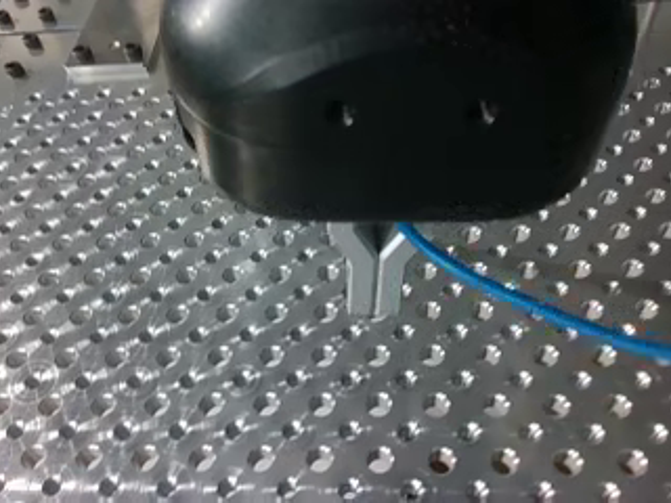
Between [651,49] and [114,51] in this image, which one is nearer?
[651,49]

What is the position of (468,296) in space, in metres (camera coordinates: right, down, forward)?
(0.052, 0.018, 0.251)

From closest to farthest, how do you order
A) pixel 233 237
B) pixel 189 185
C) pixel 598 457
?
1. pixel 598 457
2. pixel 233 237
3. pixel 189 185

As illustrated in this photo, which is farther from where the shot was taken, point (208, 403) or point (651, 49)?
point (651, 49)

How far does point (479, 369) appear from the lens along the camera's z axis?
0.230 meters

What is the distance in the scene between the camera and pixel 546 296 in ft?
0.816

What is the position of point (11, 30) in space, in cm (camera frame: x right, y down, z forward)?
(-20.7, -14.1, 40.9)

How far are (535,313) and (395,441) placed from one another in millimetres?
74

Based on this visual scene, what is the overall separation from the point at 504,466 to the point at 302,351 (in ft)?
0.269

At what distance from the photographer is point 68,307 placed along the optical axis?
262mm

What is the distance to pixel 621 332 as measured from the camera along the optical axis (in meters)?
0.236

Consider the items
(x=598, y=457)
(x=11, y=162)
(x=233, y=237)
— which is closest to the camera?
(x=598, y=457)

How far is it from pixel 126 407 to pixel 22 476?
4.0 centimetres

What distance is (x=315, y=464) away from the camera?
0.697 ft

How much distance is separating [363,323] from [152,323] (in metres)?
0.085

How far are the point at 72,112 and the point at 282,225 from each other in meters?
0.150

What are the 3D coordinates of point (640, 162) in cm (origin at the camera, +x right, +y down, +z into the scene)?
(13.9, -4.0, 29.5)

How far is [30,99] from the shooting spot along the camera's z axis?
36.2 centimetres

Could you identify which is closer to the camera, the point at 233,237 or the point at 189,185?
the point at 233,237

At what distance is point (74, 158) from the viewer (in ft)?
1.062

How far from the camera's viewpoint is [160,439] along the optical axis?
8.71 inches

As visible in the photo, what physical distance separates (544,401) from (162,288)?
15.6cm

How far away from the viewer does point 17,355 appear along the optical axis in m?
0.248
